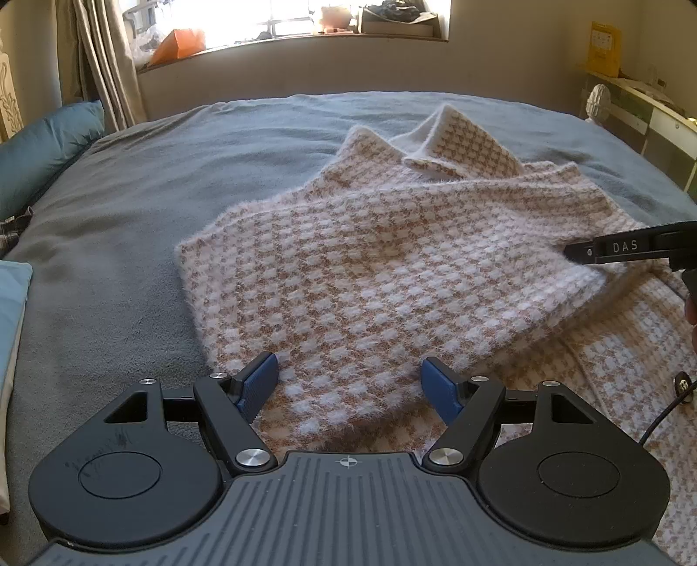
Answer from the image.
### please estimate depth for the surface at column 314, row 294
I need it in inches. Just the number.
7.4

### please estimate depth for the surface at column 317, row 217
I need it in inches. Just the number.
9.1

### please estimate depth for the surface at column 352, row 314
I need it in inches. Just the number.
7.1

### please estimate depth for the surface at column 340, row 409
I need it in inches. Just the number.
5.7

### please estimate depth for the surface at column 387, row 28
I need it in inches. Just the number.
44.1

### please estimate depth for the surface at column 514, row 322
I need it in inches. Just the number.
6.4

